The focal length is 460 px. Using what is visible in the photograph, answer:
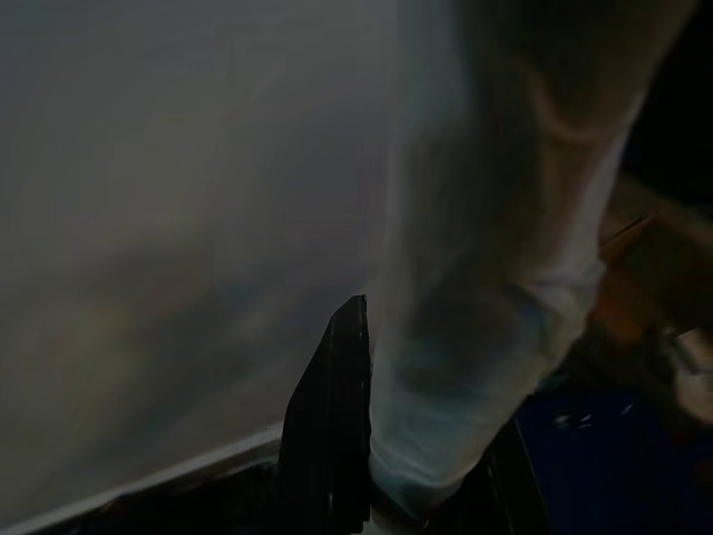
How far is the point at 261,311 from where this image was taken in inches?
14.97

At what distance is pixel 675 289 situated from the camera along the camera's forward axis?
861 mm

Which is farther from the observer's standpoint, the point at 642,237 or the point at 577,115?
the point at 642,237

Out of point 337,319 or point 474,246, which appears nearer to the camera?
point 474,246

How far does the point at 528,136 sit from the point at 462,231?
0.012m

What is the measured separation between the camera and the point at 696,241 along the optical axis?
82.6 cm

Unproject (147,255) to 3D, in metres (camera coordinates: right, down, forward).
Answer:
(-0.137, -0.007, 0.289)

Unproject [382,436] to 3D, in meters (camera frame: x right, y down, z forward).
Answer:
(0.003, 0.023, 0.061)

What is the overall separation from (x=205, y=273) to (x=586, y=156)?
0.305 metres

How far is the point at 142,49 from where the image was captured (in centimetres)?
19.9

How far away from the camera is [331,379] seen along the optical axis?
74 mm

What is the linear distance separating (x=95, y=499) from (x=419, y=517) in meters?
0.587

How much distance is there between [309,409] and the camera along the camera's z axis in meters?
0.071

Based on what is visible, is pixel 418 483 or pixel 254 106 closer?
pixel 418 483

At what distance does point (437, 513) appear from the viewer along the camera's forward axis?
0.066 m

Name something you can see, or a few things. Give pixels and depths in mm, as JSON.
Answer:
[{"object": "pale handle", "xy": [489, 279], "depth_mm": 54}]

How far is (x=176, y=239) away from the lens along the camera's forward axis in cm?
28.8
